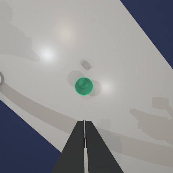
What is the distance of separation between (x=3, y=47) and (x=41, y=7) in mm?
255

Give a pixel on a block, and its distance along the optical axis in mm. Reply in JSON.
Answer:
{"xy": [85, 64], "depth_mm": 440}

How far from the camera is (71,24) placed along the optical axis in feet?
1.40

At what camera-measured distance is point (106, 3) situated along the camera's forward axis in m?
0.42

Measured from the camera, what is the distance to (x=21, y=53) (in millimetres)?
433

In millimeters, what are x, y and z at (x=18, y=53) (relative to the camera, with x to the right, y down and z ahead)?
(-334, -159, 432)

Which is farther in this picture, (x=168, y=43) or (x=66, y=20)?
(x=168, y=43)

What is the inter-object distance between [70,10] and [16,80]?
42.4 cm

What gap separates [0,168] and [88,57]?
220.7 cm

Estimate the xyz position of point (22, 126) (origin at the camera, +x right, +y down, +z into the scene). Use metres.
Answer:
(-0.935, 0.577, 1.292)

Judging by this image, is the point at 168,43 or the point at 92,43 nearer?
the point at 92,43

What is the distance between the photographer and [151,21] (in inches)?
45.58

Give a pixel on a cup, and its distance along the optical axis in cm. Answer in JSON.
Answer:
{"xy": [83, 86], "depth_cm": 47.7}

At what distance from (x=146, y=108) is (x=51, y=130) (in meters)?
0.53

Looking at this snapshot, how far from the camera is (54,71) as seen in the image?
0.46 m

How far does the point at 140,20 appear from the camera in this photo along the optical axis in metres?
1.15

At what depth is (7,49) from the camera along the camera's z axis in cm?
42.5

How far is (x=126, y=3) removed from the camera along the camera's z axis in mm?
1104
